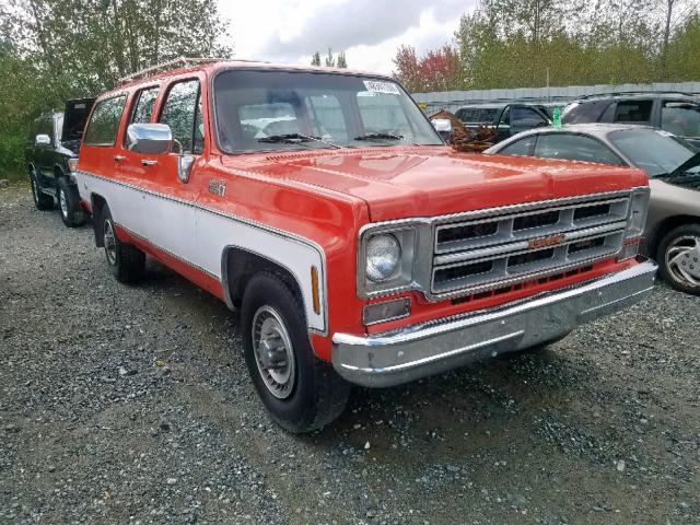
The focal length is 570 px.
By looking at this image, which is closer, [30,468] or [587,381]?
[30,468]

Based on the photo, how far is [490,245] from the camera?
258cm

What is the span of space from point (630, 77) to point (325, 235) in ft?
78.7

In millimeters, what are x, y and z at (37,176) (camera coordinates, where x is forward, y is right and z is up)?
(10703, -5834, 1604)

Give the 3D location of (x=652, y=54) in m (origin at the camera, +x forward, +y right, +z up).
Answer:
(21.89, 11.56, 7.96)

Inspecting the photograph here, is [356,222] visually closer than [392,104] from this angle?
Yes

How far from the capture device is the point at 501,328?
2520 mm

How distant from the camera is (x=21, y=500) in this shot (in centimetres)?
263

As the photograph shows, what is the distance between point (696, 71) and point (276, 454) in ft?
76.8

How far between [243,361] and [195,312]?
1.23 meters

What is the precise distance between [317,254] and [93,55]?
1778 centimetres

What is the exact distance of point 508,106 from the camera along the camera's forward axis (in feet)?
42.9

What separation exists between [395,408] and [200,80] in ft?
7.85

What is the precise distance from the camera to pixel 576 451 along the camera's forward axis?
9.64 ft

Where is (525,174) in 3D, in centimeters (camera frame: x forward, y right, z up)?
(273, 84, 42)

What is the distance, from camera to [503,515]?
2494 millimetres

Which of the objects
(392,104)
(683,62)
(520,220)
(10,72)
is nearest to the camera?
(520,220)

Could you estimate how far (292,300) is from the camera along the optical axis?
8.98ft

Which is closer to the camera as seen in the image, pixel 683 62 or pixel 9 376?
pixel 9 376

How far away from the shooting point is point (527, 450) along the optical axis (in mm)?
2955

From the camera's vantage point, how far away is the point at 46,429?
3.23 m

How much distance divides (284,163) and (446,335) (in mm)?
1416

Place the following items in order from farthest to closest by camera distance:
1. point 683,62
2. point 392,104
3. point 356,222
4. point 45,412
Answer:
point 683,62, point 392,104, point 45,412, point 356,222
